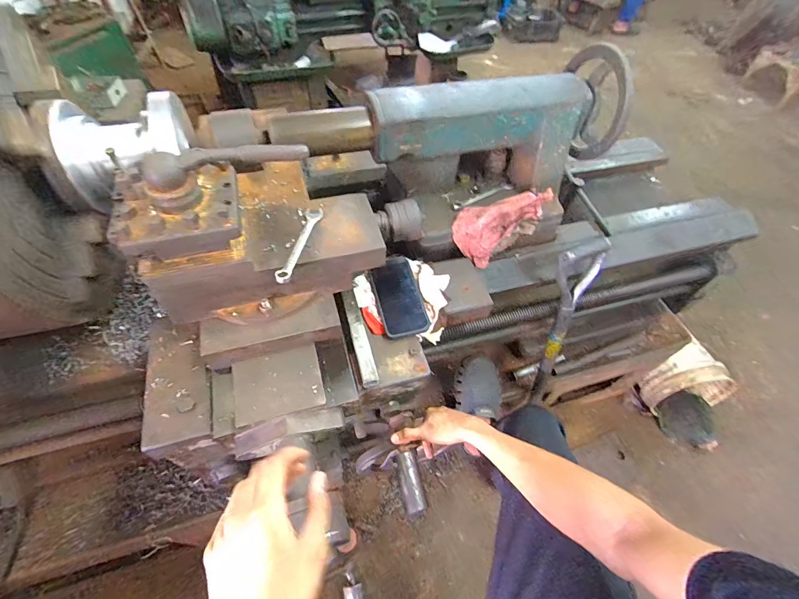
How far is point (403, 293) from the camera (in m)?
0.699
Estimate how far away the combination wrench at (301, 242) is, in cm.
58.4
